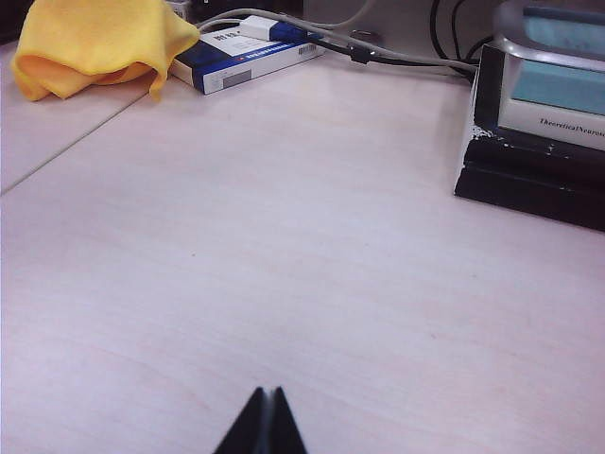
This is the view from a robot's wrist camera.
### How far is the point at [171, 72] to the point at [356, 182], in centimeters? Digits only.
27.1

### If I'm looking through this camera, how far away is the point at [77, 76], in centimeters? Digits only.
43.2

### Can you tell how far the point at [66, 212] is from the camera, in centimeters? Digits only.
31.2

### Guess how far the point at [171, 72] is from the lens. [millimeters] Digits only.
488

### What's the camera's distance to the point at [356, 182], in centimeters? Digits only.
35.9

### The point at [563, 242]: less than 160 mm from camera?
No.

